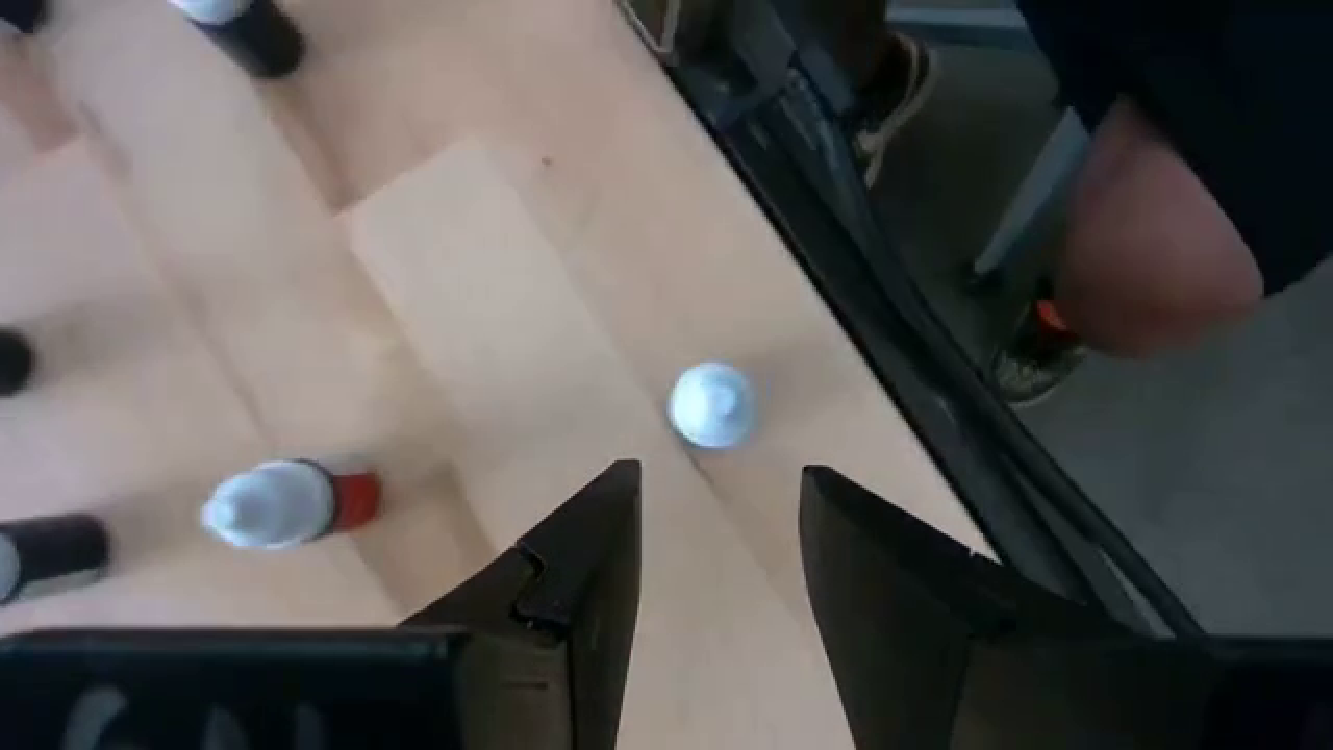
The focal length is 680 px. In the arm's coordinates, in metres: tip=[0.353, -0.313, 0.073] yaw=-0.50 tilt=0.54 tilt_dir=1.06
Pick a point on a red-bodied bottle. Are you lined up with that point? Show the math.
Red-bodied bottle: at (282, 503)
Spot straight below the gripper: (711, 502)
Error right in the image ≈ -0.086 m
Error up in the image ≈ 0.000 m
Image right, in the arm's axes = (cos(yaw), sin(yaw)) = (cos(-0.50), sin(-0.50)) = (0.878, -0.479)
Image up, in the arm's axes = (-sin(yaw), cos(yaw)) = (0.479, 0.878)
Move = error right * image right + error up * image up = -0.086 * (0.878, -0.479) + 0.000 * (0.479, 0.878) = (-0.076, 0.041) m
New position = tip + move = (0.353, -0.313) + (-0.076, 0.041) = (0.277, -0.272) m
Length of the move = sqrt((-0.076)^2 + 0.041^2) = 0.086 m
Lined up (within 0.02 m)? 0.086 >= 0.02, so no
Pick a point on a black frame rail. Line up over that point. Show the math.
Black frame rail: at (875, 332)
Spot straight below the gripper: (711, 502)
Error right in the image ≈ 0.042 m
Error up in the image ≈ 0.042 m
Image right, in the arm's axes = (cos(yaw), sin(yaw)) = (cos(-0.50), sin(-0.50)) = (0.878, -0.479)
Image up, in the arm's axes = (-sin(yaw), cos(yaw)) = (0.479, 0.878)
Move = error right * image right + error up * image up = 0.042 * (0.878, -0.479) + 0.042 * (0.479, 0.878) = (0.057, 0.017) m
New position = tip + move = (0.353, -0.313) + (0.057, 0.017) = (0.410, -0.296) m
Length of the move = sqrt(0.057^2 + 0.017^2) = 0.059 m
Lined up to begin with (within 0.02 m)? 0.059 >= 0.02, so no
